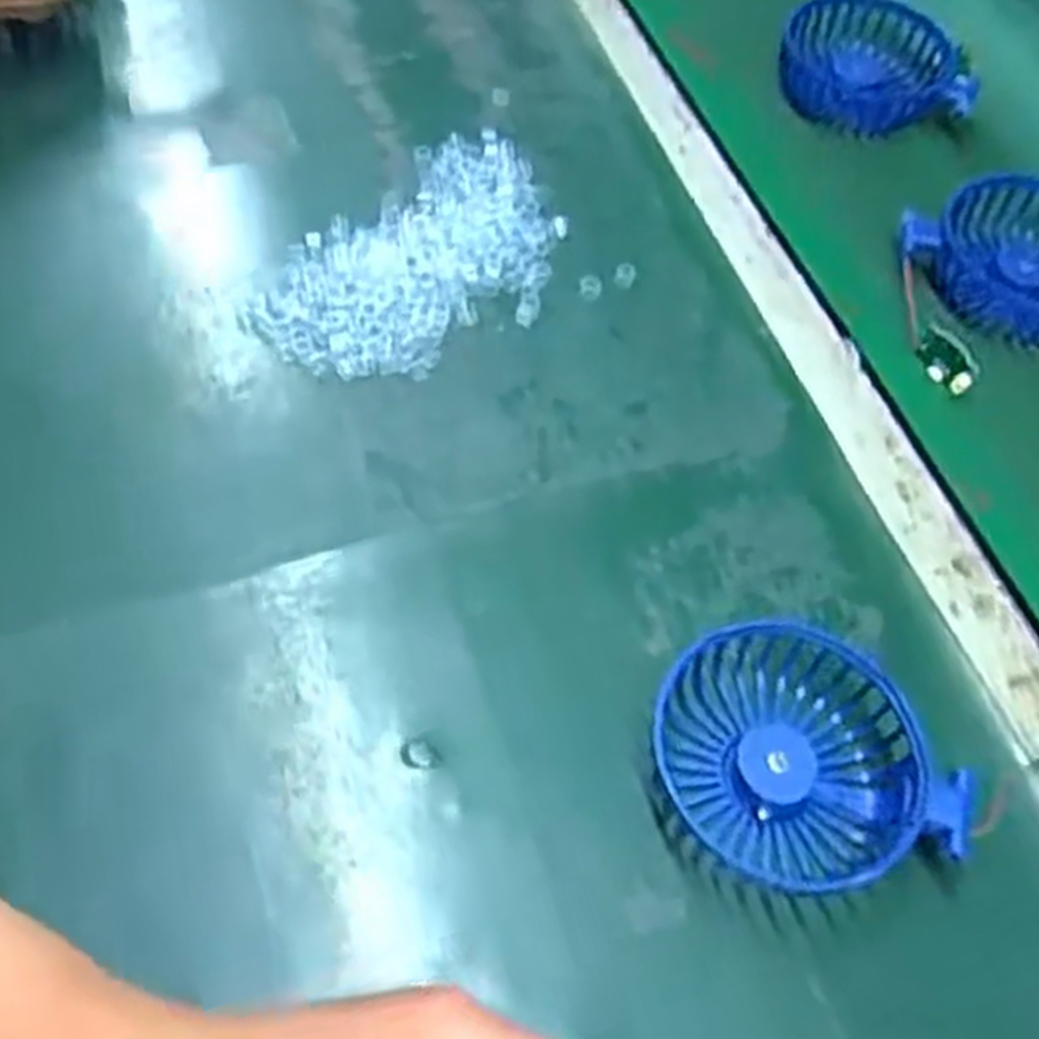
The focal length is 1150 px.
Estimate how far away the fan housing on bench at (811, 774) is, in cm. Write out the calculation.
Edges: (655, 773), (968, 773)
Physical size ~ 10.8 cm
Apparent size = 968 - 655 = 313 px
Depth = focal length * physical size / apparent size = 1150 * 10.8 / 313 = 39.7 cm
